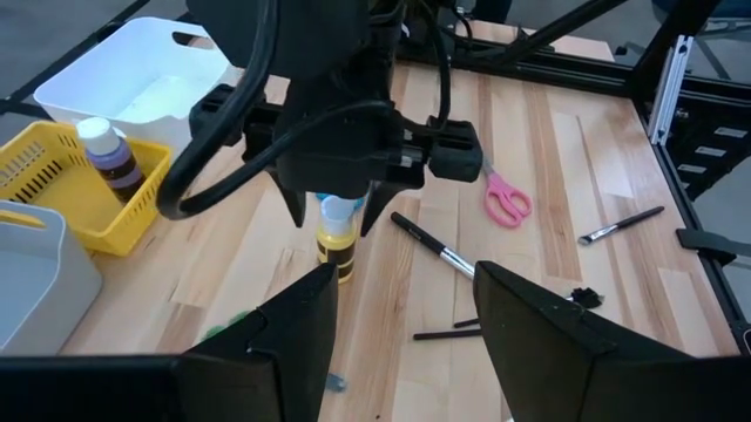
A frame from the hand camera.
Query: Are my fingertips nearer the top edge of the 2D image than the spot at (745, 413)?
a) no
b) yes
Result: b)
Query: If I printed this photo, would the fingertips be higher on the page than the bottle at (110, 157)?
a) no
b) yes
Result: a)
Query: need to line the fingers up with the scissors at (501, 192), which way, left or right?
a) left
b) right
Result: b)
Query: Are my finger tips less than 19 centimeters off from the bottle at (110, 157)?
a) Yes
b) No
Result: b)
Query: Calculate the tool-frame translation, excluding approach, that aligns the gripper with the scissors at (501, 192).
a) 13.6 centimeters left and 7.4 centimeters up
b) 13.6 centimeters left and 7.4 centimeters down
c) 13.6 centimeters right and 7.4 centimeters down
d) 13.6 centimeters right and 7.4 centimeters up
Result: c)
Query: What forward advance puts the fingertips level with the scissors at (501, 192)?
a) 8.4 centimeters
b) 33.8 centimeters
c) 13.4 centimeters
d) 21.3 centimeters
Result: b)
